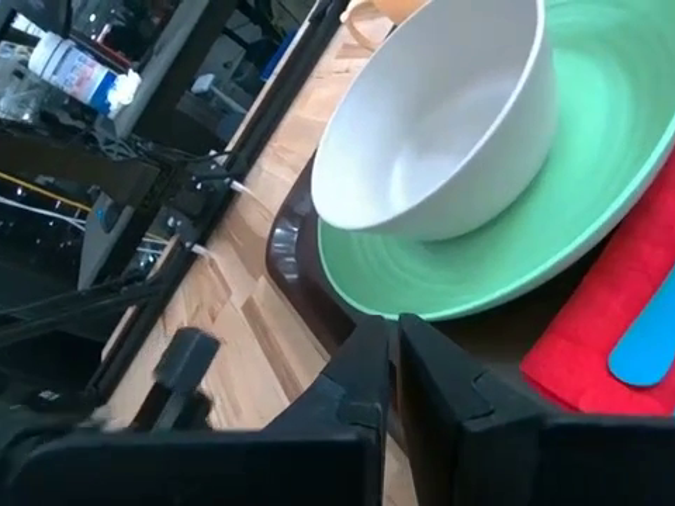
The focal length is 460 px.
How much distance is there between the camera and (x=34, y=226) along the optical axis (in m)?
2.953

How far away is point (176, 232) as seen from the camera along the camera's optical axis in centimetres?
71.8

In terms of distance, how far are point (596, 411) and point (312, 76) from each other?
58.5 centimetres

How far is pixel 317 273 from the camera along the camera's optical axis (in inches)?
15.52

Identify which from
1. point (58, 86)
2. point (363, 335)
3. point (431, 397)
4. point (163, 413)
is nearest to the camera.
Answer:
point (431, 397)

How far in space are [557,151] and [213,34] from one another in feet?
2.854

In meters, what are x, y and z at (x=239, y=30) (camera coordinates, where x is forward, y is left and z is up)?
(3.400, 0.728, 1.661)

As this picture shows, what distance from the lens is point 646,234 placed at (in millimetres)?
196

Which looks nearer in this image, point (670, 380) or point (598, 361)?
point (670, 380)

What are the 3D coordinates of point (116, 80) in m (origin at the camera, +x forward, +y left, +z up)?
(1.131, 0.548, 0.427)

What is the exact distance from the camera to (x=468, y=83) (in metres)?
0.313

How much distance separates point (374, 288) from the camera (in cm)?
29.5

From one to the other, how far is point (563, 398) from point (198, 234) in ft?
1.879

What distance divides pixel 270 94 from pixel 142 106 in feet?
1.325

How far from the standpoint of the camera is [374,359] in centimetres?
7.9

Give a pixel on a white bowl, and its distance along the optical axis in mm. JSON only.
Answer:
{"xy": [440, 134], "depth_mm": 331}

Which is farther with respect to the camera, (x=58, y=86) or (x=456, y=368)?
(x=58, y=86)

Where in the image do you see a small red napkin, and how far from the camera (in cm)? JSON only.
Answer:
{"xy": [629, 273], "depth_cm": 19.6}

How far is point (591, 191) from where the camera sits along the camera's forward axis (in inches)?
8.84
